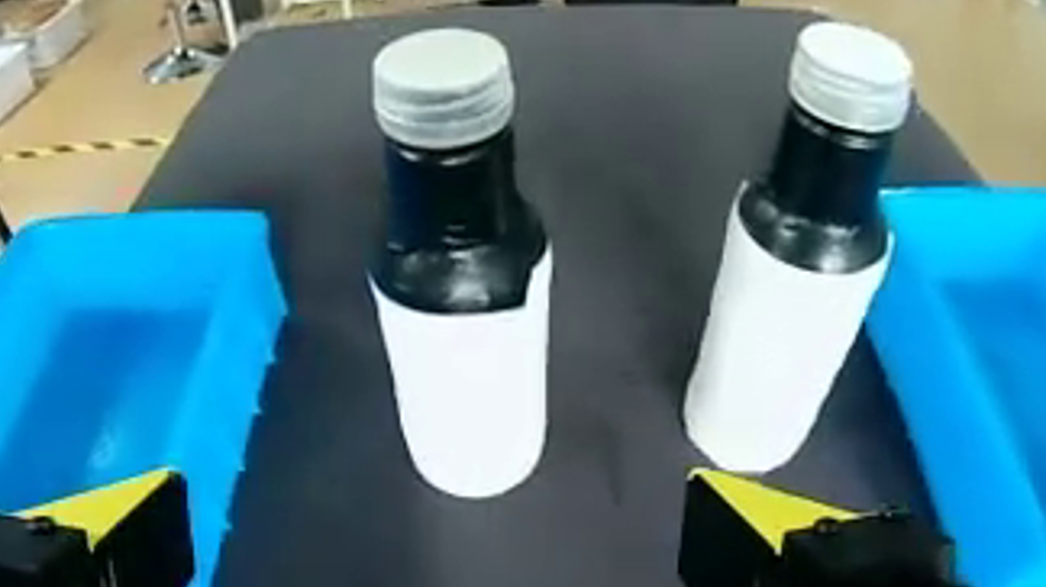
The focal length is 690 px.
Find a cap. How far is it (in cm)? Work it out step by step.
Pixel: (443, 79)
Edge pixels: (376, 90), (511, 90)
Size in pixels = 511 - 376 = 135 px
Actual size ~ 3.7 cm
Depth = focal length * actual size / size in pixels = 690 * 3.7 / 135 = 18.9 cm
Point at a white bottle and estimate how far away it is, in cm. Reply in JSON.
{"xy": [808, 240], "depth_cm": 20.8}
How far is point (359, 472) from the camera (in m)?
0.307
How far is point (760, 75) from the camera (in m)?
0.575
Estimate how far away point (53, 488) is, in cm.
28.9
